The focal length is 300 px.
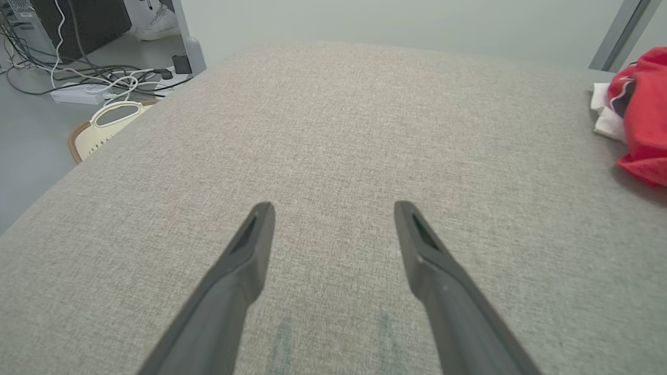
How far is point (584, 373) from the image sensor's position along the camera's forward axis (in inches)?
4.97

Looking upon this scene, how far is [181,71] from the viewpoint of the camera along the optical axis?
1.144 m

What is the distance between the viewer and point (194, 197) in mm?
202

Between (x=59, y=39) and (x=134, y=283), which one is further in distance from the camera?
(x=59, y=39)

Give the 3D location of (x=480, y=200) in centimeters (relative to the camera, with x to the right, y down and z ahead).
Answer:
(9.3, 0.8, 18.9)

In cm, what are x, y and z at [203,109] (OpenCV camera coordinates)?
(-12.2, -7.3, 28.9)

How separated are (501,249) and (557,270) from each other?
3.0 centimetres

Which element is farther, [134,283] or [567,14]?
[567,14]

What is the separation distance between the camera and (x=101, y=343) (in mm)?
148

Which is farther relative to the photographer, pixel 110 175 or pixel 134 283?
pixel 110 175

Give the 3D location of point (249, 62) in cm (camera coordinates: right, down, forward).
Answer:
(-10.4, -15.6, 37.9)

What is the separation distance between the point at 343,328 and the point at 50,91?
4.752ft

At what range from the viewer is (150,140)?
0.258 meters

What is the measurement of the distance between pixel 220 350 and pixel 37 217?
24.3 centimetres

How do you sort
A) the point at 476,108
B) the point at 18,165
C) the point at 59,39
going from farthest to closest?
1. the point at 59,39
2. the point at 18,165
3. the point at 476,108

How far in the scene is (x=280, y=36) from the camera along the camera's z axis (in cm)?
73.9

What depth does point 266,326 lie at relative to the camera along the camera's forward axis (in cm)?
14.7

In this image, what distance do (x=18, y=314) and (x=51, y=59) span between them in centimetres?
152.4

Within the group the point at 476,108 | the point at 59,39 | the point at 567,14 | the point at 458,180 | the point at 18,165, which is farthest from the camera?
the point at 59,39

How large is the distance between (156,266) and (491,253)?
0.187m

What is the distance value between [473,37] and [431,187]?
0.593 meters

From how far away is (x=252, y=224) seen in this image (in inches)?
3.66

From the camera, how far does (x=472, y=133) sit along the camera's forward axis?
0.238m
